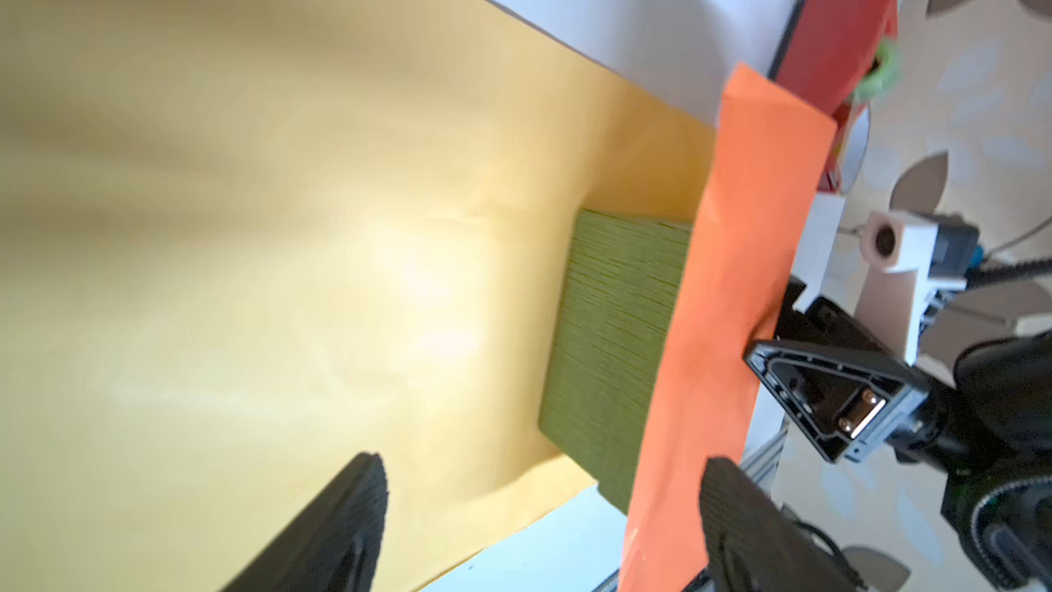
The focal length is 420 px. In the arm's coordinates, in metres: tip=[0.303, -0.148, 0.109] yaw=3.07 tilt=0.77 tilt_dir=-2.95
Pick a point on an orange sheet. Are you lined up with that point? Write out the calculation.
Orange sheet: at (773, 133)
Going straight down, the gripper lands at: (367, 329)
Gap right in the image ≈ 0.154 m
Gap up in the image ≈ 0.067 m
Image right, in the arm's axes = (cos(yaw), sin(yaw)) = (cos(3.07), sin(3.07)) = (-0.997, 0.072)
Image up, in the arm's axes = (-sin(yaw), cos(yaw)) = (-0.072, -0.997)
Move = gap right × image right + gap up × image up = 0.154 × (-0.997, 0.072) + 0.067 × (-0.072, -0.997) = (-0.158, -0.056) m
Goal = tip + move = (0.303, -0.148) + (-0.158, -0.056) = (0.145, -0.204) m
Length of the move = √((-0.158)² + (-0.056)²) = 0.168 m
Lined up (within 0.02 m)? 0.168 ≥ 0.02, so no
